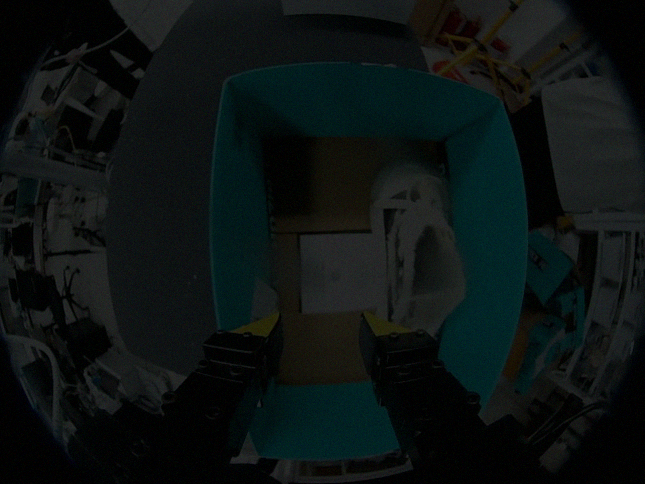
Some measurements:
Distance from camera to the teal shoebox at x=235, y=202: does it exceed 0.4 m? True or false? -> false
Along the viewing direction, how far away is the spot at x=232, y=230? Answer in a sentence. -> The spot at x=232, y=230 sits about 0.162 m away.
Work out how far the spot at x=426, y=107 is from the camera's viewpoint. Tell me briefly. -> Around 0.185 m.
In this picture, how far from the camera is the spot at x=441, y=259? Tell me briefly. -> Maybe 0.211 m.
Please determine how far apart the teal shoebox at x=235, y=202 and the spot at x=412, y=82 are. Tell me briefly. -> About 0.197 m apart.
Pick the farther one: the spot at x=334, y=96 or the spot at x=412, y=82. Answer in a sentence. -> It's the spot at x=334, y=96.
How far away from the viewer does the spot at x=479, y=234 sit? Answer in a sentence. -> The depth is 0.207 m.
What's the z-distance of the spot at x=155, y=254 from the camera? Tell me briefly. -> Maybe 0.288 m.
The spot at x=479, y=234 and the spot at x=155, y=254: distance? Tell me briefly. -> Around 0.487 m.
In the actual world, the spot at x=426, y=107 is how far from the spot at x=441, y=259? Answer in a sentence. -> They're about 0.174 m apart.
